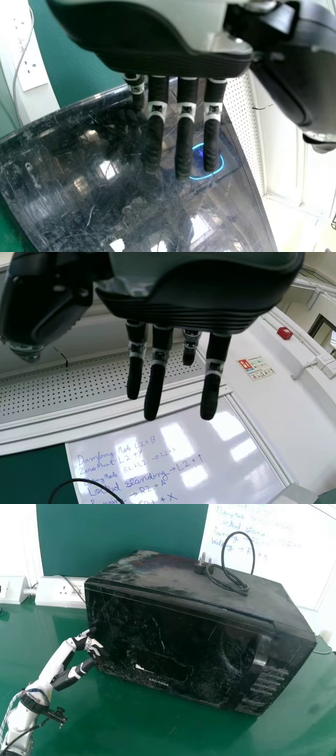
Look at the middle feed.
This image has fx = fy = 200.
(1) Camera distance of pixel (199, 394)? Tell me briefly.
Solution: Roughly 873 millimeters.
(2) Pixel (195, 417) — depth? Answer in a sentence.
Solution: I'd say 796 millimeters.
